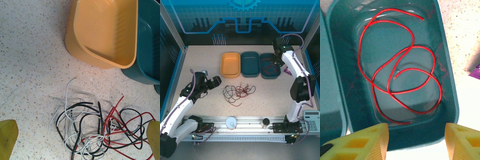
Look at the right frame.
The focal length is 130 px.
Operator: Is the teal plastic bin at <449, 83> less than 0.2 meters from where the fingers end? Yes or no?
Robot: Yes.
